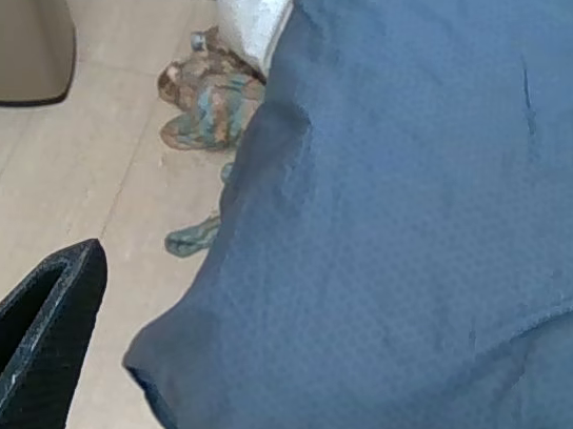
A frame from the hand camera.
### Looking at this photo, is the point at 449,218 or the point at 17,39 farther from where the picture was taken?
My answer is the point at 17,39.

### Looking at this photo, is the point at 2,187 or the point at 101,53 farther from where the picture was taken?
My answer is the point at 101,53.

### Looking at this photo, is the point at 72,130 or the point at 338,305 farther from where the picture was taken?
My answer is the point at 72,130.

